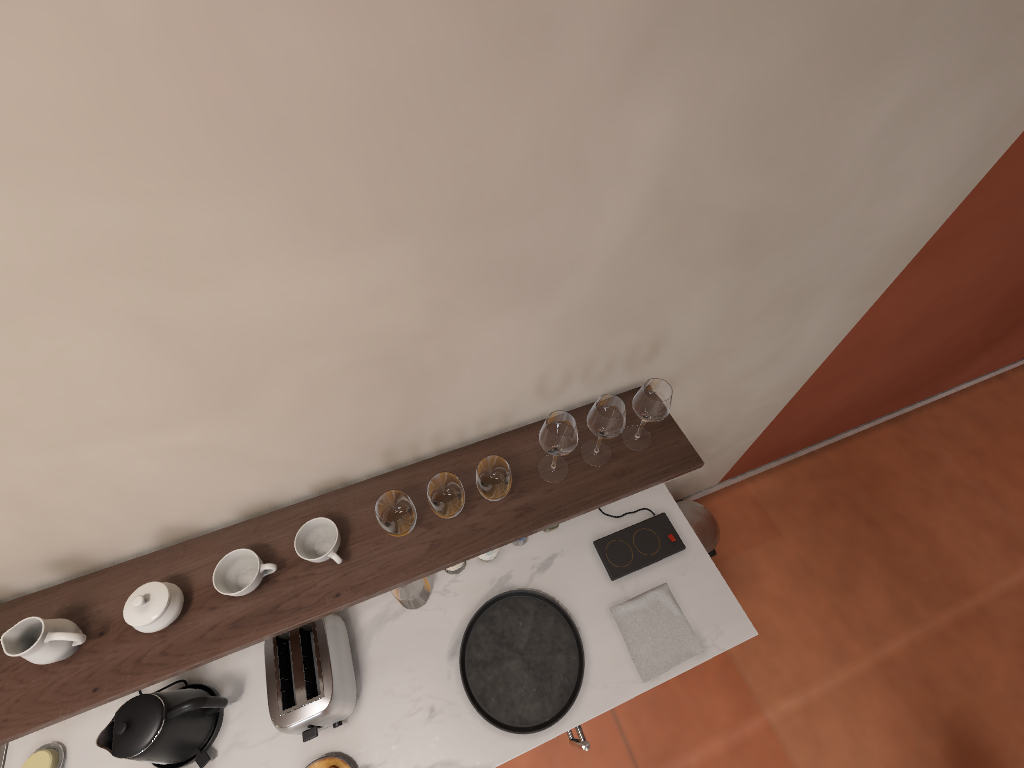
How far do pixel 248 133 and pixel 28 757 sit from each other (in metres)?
1.682

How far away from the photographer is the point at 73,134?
43.6 centimetres

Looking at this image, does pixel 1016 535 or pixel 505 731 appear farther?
pixel 1016 535

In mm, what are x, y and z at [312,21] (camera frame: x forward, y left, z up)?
(438, 187, 340)

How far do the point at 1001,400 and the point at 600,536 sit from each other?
3.178 m

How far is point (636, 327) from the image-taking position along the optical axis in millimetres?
1046

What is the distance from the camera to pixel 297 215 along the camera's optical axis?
572 millimetres

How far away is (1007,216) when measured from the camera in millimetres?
1323

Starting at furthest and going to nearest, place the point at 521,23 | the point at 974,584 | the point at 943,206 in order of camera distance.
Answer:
1. the point at 974,584
2. the point at 943,206
3. the point at 521,23

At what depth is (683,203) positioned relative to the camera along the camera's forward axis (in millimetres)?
804

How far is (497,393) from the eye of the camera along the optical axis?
3.414 ft

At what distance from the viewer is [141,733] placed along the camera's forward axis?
3.421 feet

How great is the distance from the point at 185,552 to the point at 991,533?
3.564 meters

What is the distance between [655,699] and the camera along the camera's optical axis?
2025 millimetres

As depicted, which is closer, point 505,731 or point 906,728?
point 505,731

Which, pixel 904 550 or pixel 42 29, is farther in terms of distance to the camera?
pixel 904 550

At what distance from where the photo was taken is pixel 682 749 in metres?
1.925

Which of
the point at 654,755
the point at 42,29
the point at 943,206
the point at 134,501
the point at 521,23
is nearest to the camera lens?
the point at 42,29

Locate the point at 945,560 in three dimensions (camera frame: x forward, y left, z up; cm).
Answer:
(237.7, -220.5, -89.8)

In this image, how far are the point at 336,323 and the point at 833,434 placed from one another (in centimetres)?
288.7

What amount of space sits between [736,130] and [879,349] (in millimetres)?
1542

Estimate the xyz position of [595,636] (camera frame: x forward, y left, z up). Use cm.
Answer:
(135.8, -24.3, -73.4)

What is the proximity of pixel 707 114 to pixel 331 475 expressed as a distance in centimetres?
98.1
